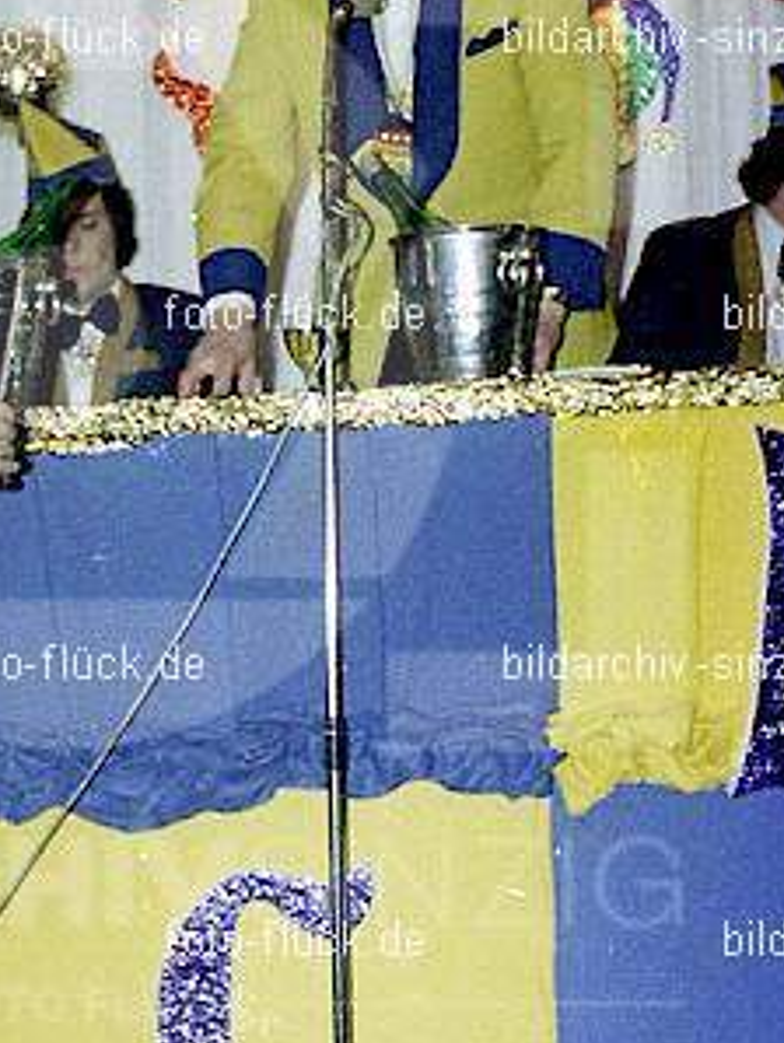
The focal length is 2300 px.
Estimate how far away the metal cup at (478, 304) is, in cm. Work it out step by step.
Edge pixels: (463, 226), (463, 384)
Real span ≈ 20.0 cm
Span in the image = 384 - 226 = 158 px
Depth = focal length * real span / span in the image = 2300 * 20.0 / 158 = 291.1 cm
